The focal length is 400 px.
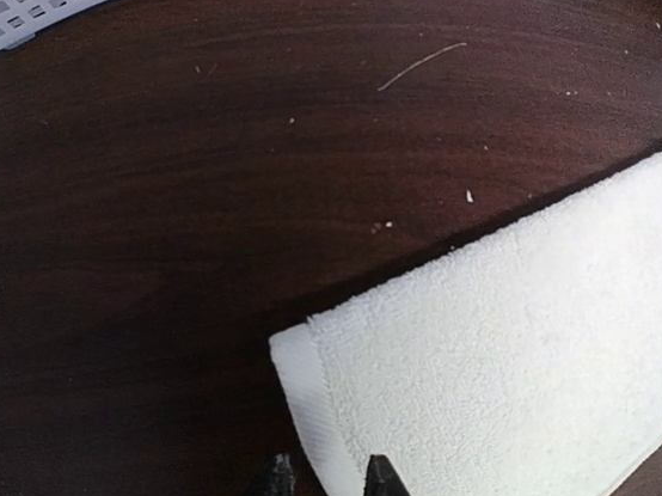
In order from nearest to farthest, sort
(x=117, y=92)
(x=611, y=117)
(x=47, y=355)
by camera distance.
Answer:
(x=47, y=355) → (x=117, y=92) → (x=611, y=117)

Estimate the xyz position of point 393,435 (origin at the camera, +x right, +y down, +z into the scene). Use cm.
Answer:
(2.1, 6.2, 12.2)

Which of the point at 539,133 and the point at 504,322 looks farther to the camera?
the point at 539,133

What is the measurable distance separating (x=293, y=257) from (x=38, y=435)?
11.5 cm

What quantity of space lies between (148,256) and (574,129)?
0.189m

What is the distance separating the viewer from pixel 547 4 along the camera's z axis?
18.1 centimetres

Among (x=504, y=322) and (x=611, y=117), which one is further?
(x=611, y=117)

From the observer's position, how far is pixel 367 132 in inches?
5.72

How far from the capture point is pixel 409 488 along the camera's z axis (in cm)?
11.8

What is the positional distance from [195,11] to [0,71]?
0.100m

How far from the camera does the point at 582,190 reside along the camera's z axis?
0.153m

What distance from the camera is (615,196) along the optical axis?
0.155m

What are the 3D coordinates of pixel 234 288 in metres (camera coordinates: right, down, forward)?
(-0.031, 0.013, 0.128)

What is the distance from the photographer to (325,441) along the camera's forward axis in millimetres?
120

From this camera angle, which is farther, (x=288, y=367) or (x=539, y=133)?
(x=539, y=133)

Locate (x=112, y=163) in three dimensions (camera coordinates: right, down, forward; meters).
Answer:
(-0.080, -0.032, 0.131)

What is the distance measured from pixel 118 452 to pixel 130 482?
0.011m

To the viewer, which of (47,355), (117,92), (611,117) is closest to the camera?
(47,355)

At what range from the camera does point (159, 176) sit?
132 millimetres

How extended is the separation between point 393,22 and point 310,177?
0.087 m

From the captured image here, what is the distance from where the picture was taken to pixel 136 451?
0.112 meters

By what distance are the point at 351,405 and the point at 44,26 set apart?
0.710ft

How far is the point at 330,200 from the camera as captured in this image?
0.138 meters
